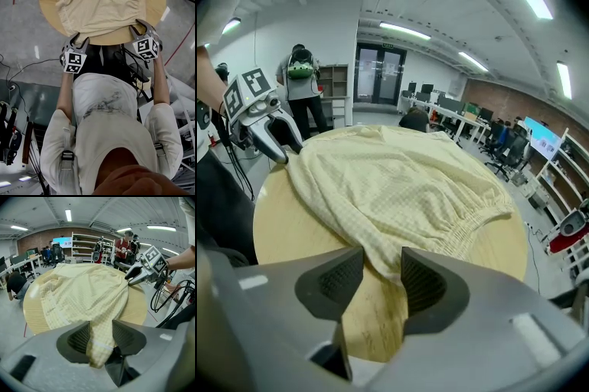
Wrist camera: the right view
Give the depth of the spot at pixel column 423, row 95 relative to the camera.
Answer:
~2.64 m
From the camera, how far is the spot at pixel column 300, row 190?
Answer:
~0.15 m
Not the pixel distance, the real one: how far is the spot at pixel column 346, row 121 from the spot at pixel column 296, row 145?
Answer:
~2.30 m
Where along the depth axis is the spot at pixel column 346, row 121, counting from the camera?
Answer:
~1.92 m
